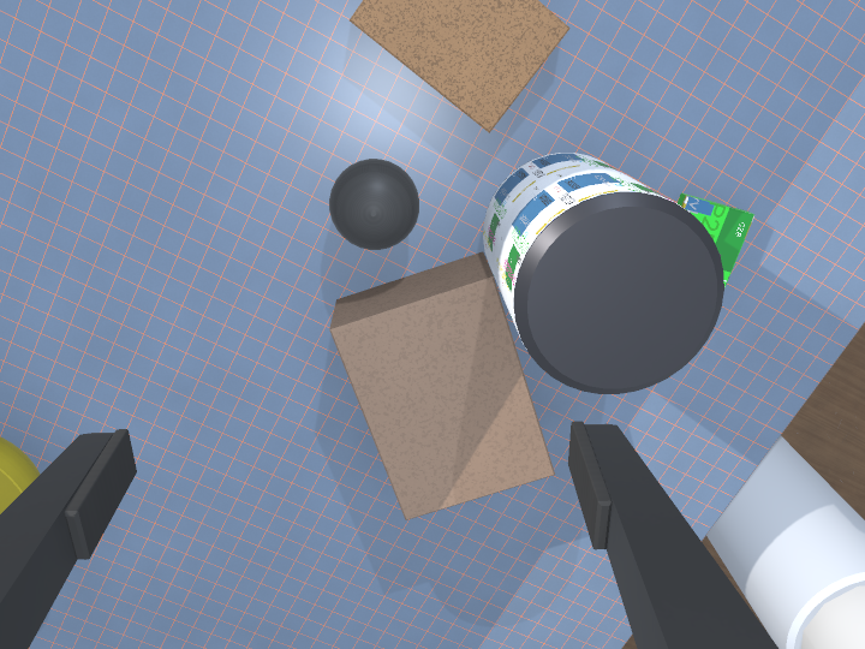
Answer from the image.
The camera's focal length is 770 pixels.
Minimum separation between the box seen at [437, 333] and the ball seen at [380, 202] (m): 0.021 meters
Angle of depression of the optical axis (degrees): 70°
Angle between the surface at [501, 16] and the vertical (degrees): 90°
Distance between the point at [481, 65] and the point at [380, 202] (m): 0.073 meters
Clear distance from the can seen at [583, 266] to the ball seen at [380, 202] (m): 0.032 meters
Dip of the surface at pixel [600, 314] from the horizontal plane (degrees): 0°
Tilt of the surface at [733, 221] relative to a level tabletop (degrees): 0°
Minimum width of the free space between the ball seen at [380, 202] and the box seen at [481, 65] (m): 0.035 meters
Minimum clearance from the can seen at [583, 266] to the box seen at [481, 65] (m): 0.022 meters
